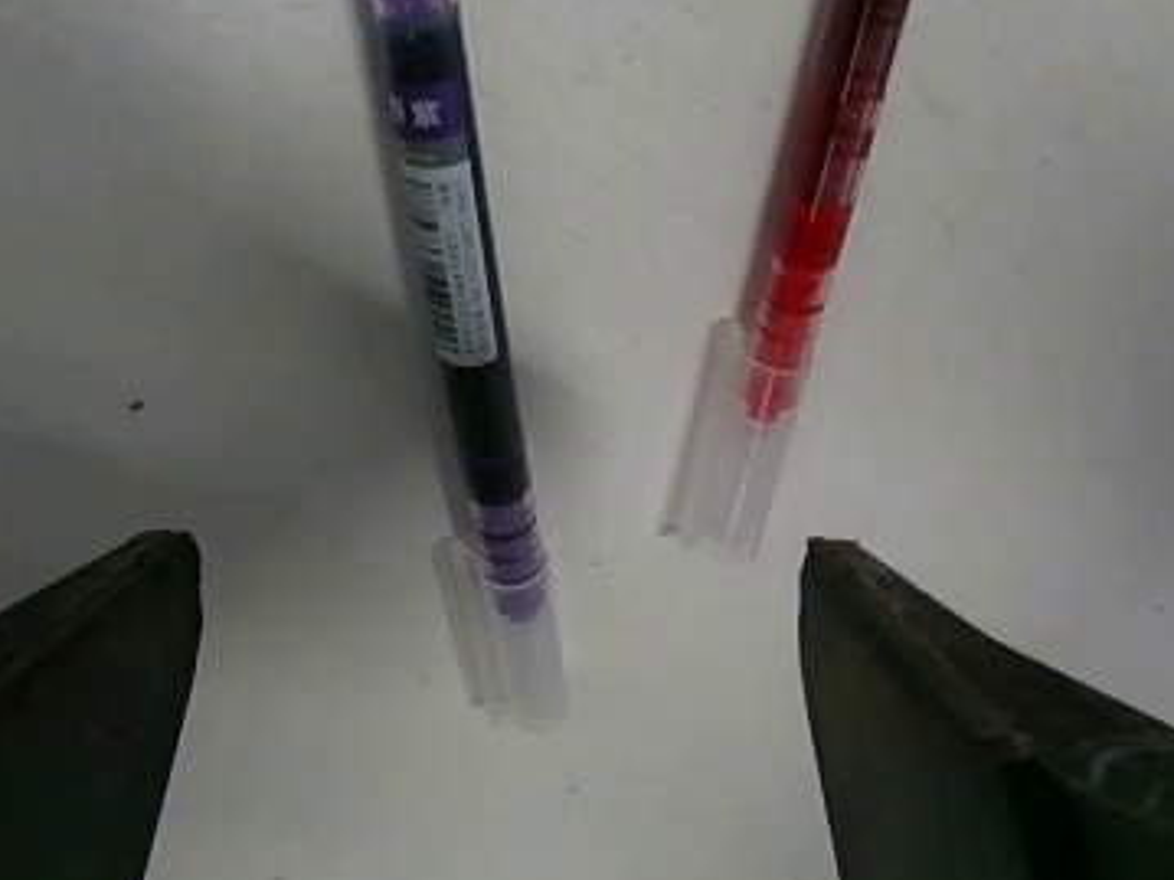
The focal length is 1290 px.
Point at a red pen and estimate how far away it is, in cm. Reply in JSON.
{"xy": [734, 381], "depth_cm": 20.2}
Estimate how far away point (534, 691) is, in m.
0.226
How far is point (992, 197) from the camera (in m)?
0.205
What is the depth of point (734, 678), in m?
0.259
